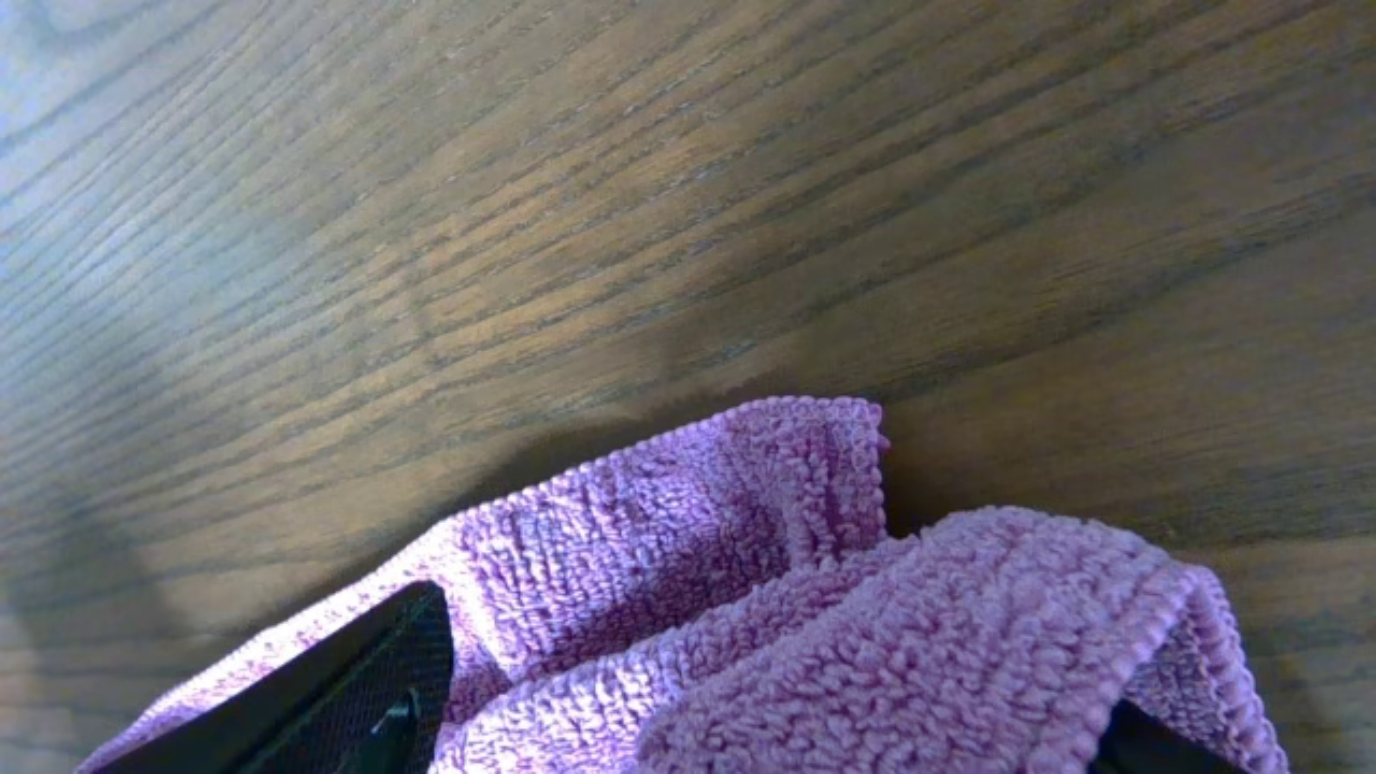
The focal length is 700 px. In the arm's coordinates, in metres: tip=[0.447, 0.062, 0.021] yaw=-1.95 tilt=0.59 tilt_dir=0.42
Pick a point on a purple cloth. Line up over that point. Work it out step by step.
Purple cloth: pixel (704, 631)
Going straight down, the gripper lands at: (716, 611)
Offset right in the picture ~ -0.002 m
Offset up in the picture ~ -0.003 m
Picture right, in the arm's axes = (cos(yaw), sin(yaw)) = (cos(-1.95), sin(-1.95)) = (-0.370, -0.929)
Picture up, in the arm's axes = (-sin(yaw), cos(yaw)) = (0.929, -0.370)
Move = offset right * picture right + offset up * picture up = -0.002 * (-0.370, -0.929) + (-0.003) * (0.929, -0.370) = (-0.002, 0.003) m
Goal = tip + move = (0.447, 0.062) + (-0.002, 0.003) = (0.445, 0.065) m
Length of the move = sqrt((-0.002)**2 + 0.003**2) = 0.004 m
Lined up before moving (within 0.02 m)? 0.004 < 0.02, so yes
